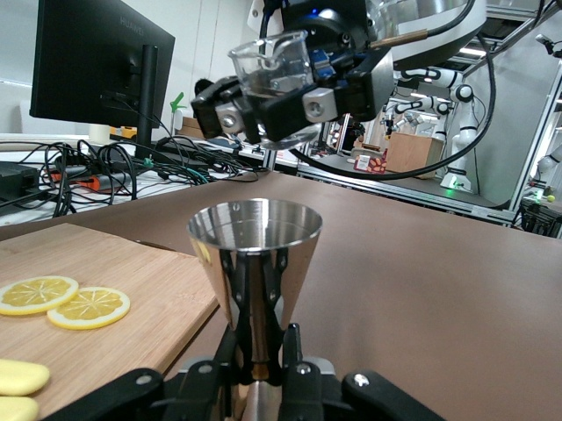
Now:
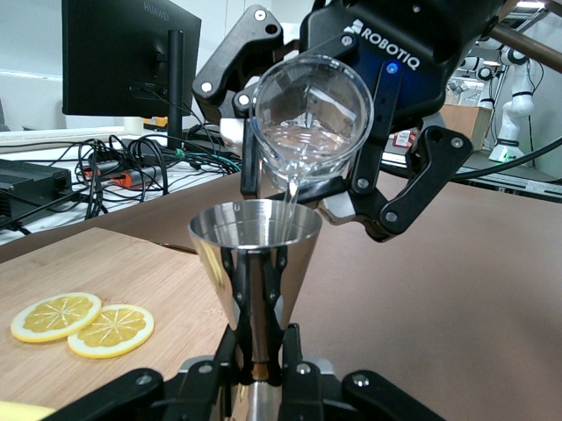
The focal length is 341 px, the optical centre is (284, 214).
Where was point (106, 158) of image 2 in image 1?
[73, 162]
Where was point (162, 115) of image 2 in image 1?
[131, 125]
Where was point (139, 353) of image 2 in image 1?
[117, 327]
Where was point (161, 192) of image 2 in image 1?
[129, 197]
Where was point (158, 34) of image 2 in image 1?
[133, 47]
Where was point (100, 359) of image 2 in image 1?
[80, 330]
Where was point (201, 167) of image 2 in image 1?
[169, 177]
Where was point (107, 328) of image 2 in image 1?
[85, 305]
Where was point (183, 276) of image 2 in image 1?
[156, 267]
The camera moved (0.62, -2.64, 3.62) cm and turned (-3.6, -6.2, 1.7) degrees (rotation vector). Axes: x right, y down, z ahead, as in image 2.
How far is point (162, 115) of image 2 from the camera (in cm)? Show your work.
Same point in image 1: (131, 125)
Lens distortion: small
Corrected for the turn = (131, 125) rotated by (3.6, 6.2, -1.7) degrees = (168, 110)
Shift in x = 168 - 162 = 6 px, too small to triangulate
Depth by eye ≈ 102.7 cm
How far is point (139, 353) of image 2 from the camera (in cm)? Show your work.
Same point in image 1: (117, 327)
Lens distortion: small
Corrected for the turn = (117, 327) rotated by (3.6, 6.2, -1.7) degrees = (166, 303)
Shift in y = 303 - 353 = -50 px
Pixels from centre = 303 - 214 = 89 px
Depth = (focal length × move down - pixels from centre × move ahead) / shift = (341 × (-2.64) - 89 × 3.62) / (-50) = (-900.24 - 322.18) / (-50) = -1222.42 / (-50) = 24.4 cm
